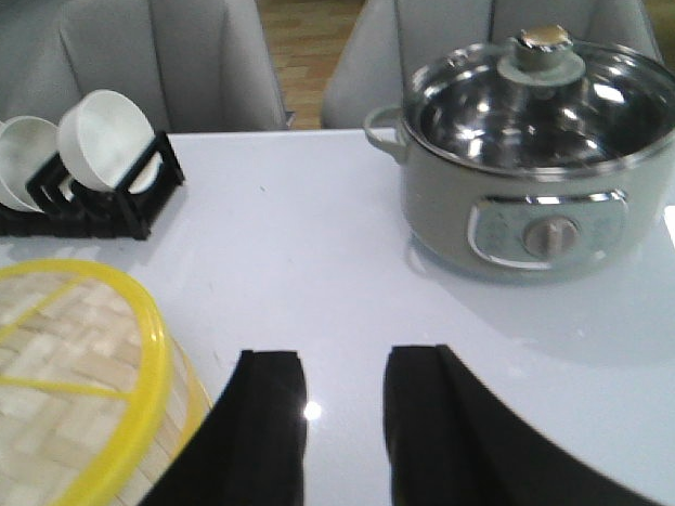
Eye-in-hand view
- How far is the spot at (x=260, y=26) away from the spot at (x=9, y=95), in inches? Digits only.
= 16.5
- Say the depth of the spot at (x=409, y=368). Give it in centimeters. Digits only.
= 10.7
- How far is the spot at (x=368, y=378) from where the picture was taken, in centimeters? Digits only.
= 45.6
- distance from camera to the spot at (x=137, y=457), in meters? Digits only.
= 0.299
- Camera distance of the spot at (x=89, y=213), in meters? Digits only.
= 0.634
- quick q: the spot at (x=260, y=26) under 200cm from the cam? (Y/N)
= Y.
